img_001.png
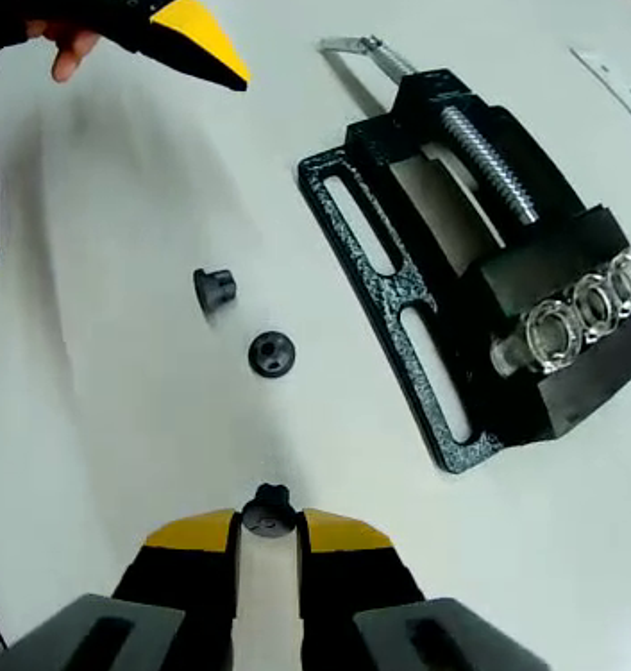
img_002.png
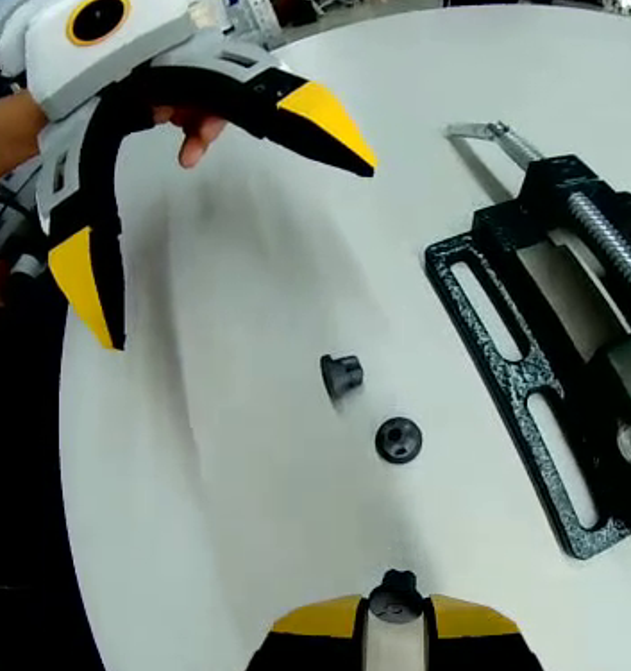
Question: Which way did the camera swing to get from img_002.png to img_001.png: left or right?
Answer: Right

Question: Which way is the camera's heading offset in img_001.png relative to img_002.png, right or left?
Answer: Right

